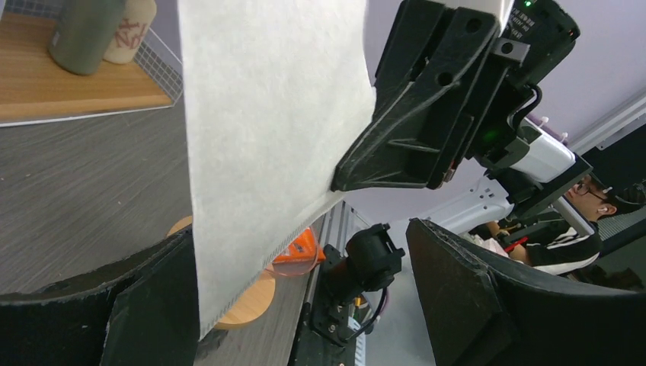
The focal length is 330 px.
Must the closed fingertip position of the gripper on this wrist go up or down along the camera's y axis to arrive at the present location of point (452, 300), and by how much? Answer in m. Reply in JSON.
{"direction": "down", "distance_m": 0.017}

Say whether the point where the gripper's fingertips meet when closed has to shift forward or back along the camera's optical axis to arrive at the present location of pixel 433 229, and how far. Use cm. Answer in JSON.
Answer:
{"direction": "back", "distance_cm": 2.8}

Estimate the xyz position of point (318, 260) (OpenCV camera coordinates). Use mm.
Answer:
(-9, 136, 584)

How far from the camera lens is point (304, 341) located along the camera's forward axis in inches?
18.24

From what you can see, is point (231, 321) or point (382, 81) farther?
point (231, 321)

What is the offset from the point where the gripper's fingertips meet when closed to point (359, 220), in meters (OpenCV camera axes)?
(0.097, 0.078, 0.705)

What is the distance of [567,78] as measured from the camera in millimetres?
642

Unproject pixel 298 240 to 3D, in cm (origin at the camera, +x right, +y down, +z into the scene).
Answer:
(-4.3, 9.8, 56.8)

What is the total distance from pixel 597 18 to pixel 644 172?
11.28 inches

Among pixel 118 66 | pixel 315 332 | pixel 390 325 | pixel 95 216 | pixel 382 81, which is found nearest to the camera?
pixel 382 81

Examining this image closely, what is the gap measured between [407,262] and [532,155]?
52.1 cm

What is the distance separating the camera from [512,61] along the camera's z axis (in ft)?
0.611

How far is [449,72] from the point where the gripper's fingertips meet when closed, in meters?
0.106

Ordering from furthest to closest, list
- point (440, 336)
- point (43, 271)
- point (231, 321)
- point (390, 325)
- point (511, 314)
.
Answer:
1. point (390, 325)
2. point (43, 271)
3. point (231, 321)
4. point (440, 336)
5. point (511, 314)

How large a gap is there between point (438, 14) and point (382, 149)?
8.6 centimetres

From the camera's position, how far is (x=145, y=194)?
442 mm

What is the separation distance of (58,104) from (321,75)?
465 mm

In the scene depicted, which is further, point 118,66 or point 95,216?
point 118,66

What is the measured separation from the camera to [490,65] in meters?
0.197

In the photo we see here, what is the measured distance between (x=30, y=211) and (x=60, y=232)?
0.112ft

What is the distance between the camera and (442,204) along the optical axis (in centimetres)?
53.0

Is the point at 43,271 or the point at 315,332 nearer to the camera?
the point at 43,271

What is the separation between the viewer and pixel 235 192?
9.9cm

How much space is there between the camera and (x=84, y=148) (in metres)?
0.423

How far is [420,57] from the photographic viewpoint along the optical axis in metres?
0.180

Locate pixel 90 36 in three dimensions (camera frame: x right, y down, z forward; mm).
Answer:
(-321, -203, 449)

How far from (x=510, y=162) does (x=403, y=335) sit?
46.0cm
